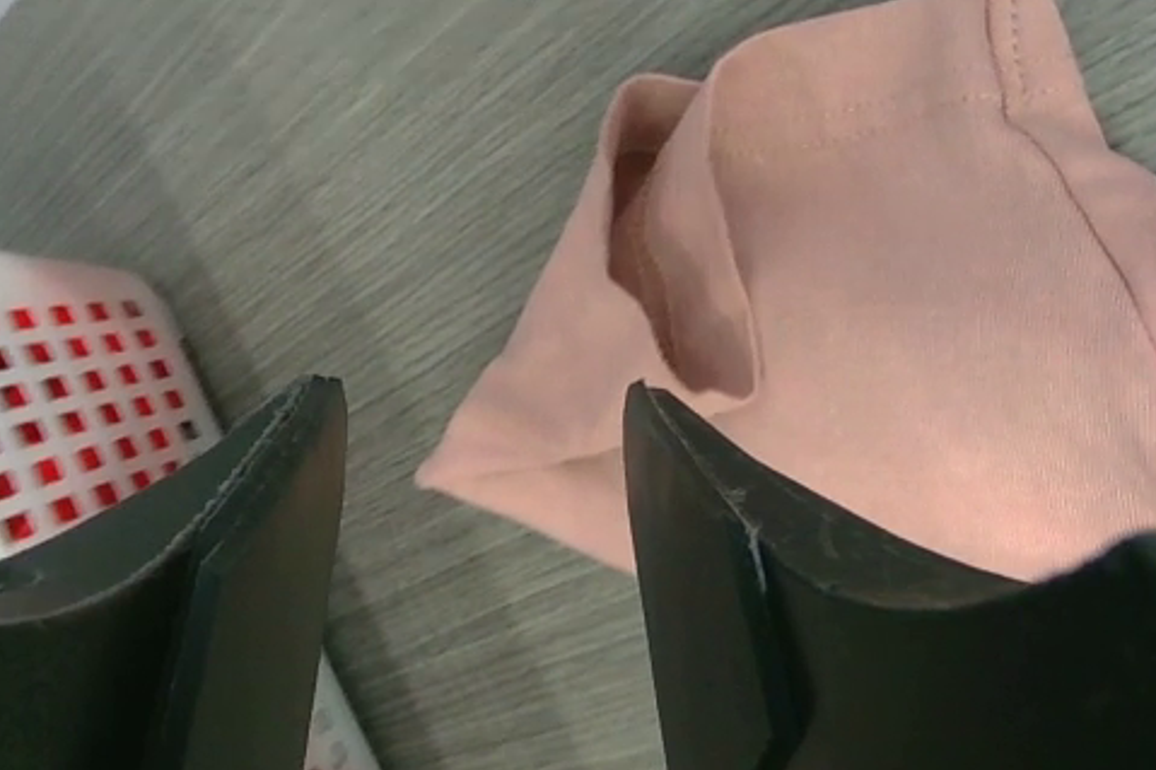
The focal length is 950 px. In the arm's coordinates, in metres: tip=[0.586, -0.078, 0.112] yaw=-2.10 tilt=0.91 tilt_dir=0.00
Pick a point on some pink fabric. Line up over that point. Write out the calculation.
Pink fabric: at (874, 242)
Where the gripper would land: (632, 341)
Gap right in the image ~ 0.046 m
Gap up in the image ~ 0.023 m
Image right, in the arm's axes = (cos(yaw), sin(yaw)) = (cos(-2.10), sin(-2.10)) = (-0.505, -0.863)
Image up, in the arm's axes = (-sin(yaw), cos(yaw)) = (0.863, -0.505)
Move = gap right * image right + gap up * image up = 0.046 * (-0.505, -0.863) + 0.023 * (0.863, -0.505) = (-0.003, -0.051) m
Target = tip + move = (0.586, -0.078) + (-0.003, -0.051) = (0.583, -0.129) m
Distance to move = sqrt((-0.003)**2 + (-0.051)**2) = 0.051 m
Lined up before the move (within 0.02 m)? 0.051 >= 0.02, so no
